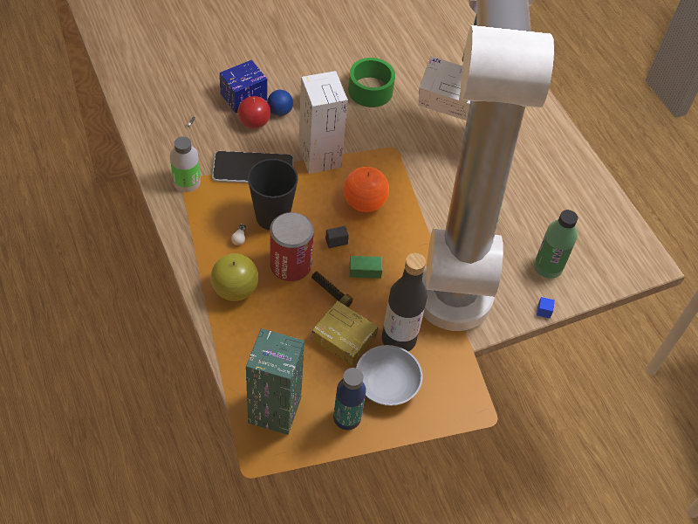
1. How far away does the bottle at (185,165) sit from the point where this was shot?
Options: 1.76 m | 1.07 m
1.76 m
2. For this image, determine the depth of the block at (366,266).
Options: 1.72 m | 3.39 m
1.72 m
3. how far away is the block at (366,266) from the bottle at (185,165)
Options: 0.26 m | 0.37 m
0.37 m
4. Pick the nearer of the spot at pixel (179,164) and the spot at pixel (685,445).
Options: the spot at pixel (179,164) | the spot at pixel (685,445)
the spot at pixel (179,164)
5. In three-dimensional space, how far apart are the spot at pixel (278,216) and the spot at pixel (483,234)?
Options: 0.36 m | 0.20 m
0.36 m
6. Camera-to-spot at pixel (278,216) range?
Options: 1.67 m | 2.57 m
1.67 m
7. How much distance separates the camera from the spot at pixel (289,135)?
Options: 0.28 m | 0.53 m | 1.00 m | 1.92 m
1.92 m
